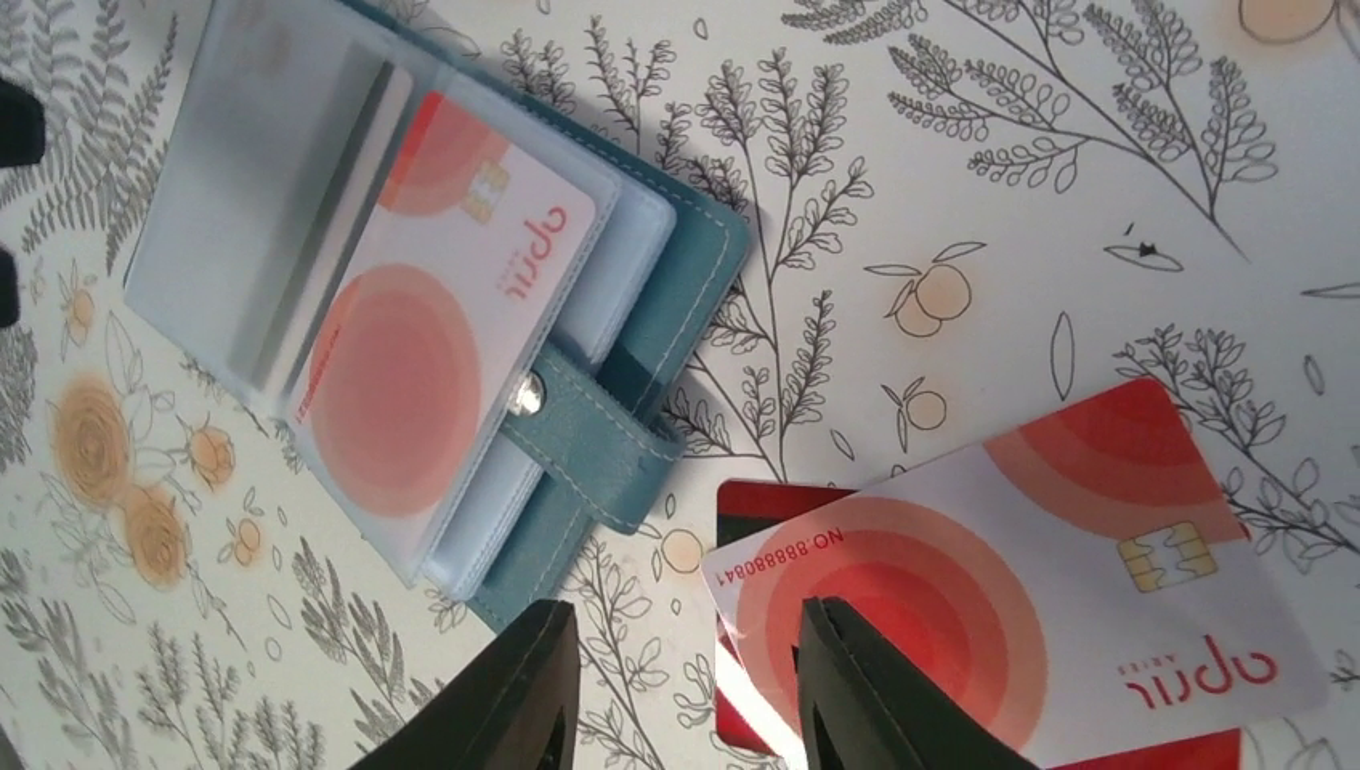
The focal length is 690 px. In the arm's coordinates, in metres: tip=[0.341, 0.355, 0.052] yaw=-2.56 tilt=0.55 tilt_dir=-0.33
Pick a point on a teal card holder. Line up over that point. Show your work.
Teal card holder: at (597, 437)
Going straight down, the gripper lands at: (772, 566)
Gap right in the picture ≈ -0.030 m
Gap up in the picture ≈ 0.026 m
Picture right, in the arm's axes = (cos(yaw), sin(yaw)) = (cos(-2.56), sin(-2.56)) = (-0.836, -0.549)
Picture up, in the arm's axes = (-sin(yaw), cos(yaw)) = (0.549, -0.836)
Move = gap right × picture right + gap up × picture up = -0.030 × (-0.836, -0.549) + 0.026 × (0.549, -0.836) = (0.039, -0.005) m
Target = tip + move = (0.341, 0.355) + (0.039, -0.005) = (0.380, 0.350) m
Length of the move = √(0.039² + (-0.005)²) = 0.039 m
Lined up before the move (within 0.02 m)? 0.039 ≥ 0.02, so no
